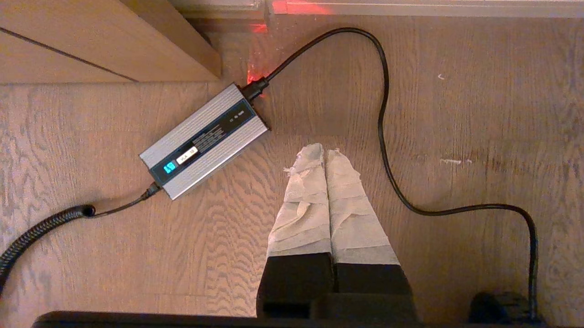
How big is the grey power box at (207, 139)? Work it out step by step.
Physical size ~ 21.2 cm
Endpoints: (155, 180), (251, 106)
Size in pixels = sqrt((251 - 155)**2 + (180 - 106)**2) = 121 px
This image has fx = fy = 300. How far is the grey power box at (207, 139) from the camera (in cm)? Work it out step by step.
Distance from the camera = focal length * physical size / size in pixels = 300 * 21.2 / 121 = 52.6 cm
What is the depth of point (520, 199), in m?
0.551
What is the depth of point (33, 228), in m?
0.563
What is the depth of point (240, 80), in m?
0.553
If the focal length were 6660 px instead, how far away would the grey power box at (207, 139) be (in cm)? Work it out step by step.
Distance from the camera = focal length * physical size / size in pixels = 6660 * 21.2 / 121 = 1166.9 cm
